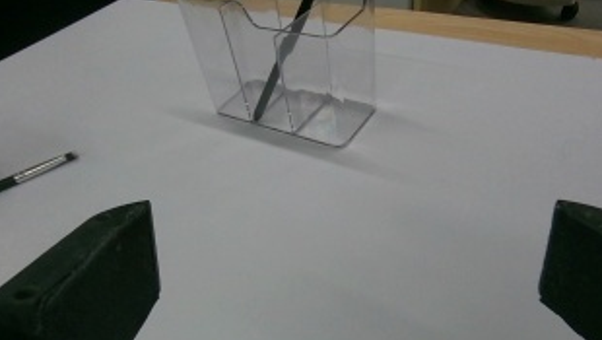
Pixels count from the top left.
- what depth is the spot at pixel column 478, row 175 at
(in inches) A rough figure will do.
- about 10in
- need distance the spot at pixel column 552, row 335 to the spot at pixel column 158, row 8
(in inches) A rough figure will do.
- about 23in
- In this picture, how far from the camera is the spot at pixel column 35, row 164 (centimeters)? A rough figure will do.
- about 35cm
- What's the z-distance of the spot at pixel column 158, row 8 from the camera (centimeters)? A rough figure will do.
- about 59cm
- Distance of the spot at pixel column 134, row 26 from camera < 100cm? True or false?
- true
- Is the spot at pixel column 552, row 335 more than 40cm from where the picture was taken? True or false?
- false
